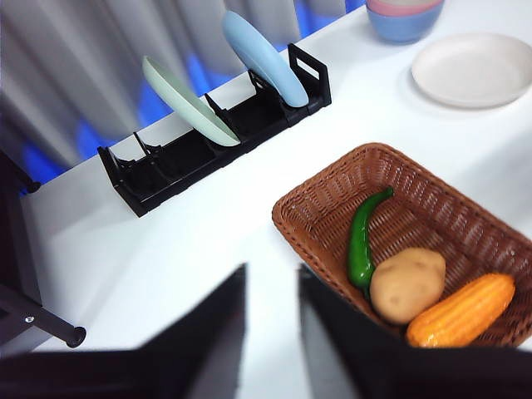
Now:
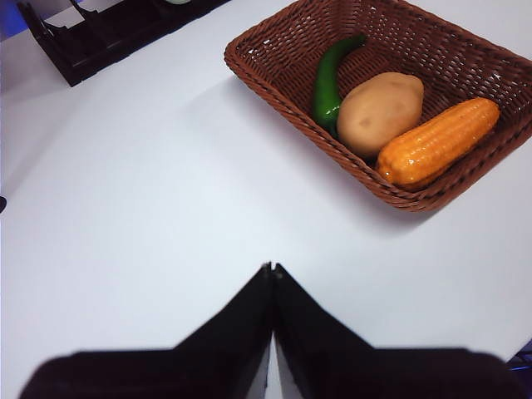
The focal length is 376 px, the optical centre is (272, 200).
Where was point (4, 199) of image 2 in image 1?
[84, 330]
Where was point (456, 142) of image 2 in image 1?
[475, 326]
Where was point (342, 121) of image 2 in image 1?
[374, 294]
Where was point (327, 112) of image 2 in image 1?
[361, 275]
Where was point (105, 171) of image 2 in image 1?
[168, 307]
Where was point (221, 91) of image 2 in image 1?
[267, 232]
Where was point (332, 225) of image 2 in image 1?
hidden
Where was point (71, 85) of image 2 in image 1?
[139, 215]
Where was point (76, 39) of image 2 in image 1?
[144, 173]
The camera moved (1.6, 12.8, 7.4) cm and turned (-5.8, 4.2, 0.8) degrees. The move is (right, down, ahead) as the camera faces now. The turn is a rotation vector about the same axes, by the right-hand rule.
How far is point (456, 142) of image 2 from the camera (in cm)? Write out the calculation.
In image 1: (475, 326)
Lens distortion: small
Corrected for the turn = (475, 326) rotated by (5.8, -4.2, -0.8) degrees = (437, 279)
Shift in y = 279 - 142 = 137 px
Pixels from centre = 279 - 200 = 79 px
Depth = (focal length * move down - pixels from centre * move ahead) / shift = (376 * 12.8 - 79 * 7.4) / 137 = (4812.8 - 584.6) / 137 = 4228.2 / 137 = 30.9 cm
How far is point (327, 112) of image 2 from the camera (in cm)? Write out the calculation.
In image 1: (361, 275)
Lens distortion: small
Corrected for the turn = (361, 275) rotated by (5.8, -4.2, -0.8) degrees = (332, 234)
Shift in y = 234 - 112 = 122 px
Pixels from centre = 234 - 200 = 34 px
Depth = (focal length * move down - pixels from centre * move ahead) / shift = (376 * 12.8 - 34 * 7.4) / 122 = (4812.8 - 251.6) / 122 = 4561.2 / 122 = 37.4 cm
